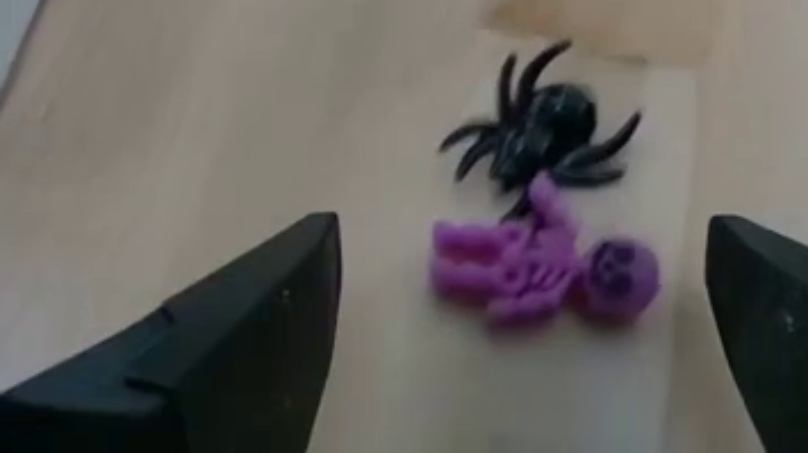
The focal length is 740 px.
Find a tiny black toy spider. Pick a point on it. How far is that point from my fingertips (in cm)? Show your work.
Where the fingertips would meet: at (527, 247), depth ≈ 11.0 cm
Tiny black toy spider: at (540, 130), depth ≈ 12.6 cm
Ahead = object depth − fingertip depth = 12.6 − 11.0 = 1.6 cm
Right of the fingertips ≈ 0.4 cm
Down from the fingertips ≈ -1.7 cm
Distance = √(ahead² + right² + down²) = √(1.6² + 0.4² + (-1.7)²) = 2.4 cm
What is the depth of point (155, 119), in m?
0.133
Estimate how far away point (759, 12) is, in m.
0.144
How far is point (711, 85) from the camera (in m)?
0.136
